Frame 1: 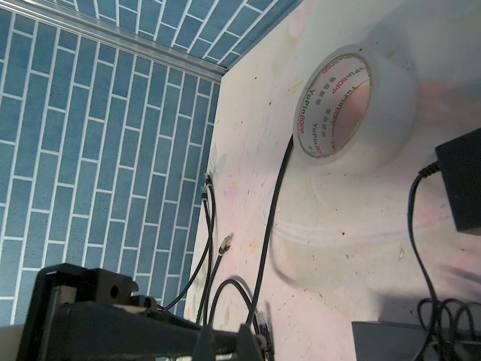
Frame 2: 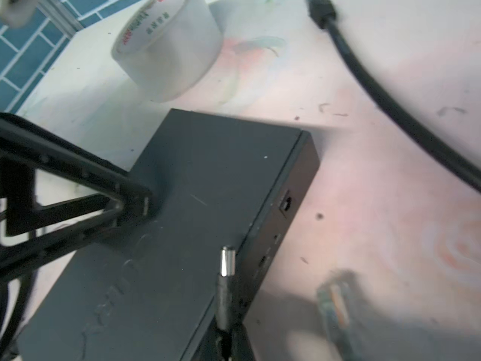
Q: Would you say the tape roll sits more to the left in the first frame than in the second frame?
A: no
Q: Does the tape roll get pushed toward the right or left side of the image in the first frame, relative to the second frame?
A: right
